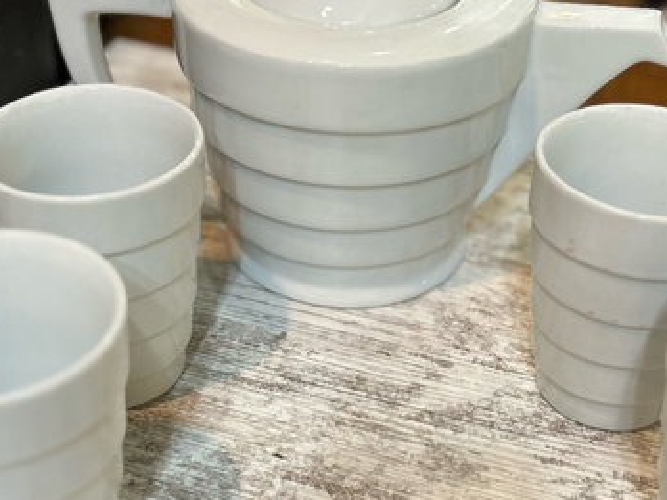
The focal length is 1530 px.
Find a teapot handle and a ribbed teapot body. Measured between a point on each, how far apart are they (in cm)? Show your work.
Teapot handle: at (100, 0), depth ≈ 64.5 cm
Ribbed teapot body: at (349, 127), depth ≈ 57.0 cm
Gap in the image plane ≈ 11.5 cm
Depth gap = 64.5 - 57.0 = 7.5 cm
Straight-line distance = √(gap in the image plane² + depth gap²) = √(11.5² + 7.5²) = 13.7 cm
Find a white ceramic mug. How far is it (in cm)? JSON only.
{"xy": [94, 204], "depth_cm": 52.2}
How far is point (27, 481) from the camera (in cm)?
46.3
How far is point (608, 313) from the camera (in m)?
0.539
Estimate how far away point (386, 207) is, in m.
0.600
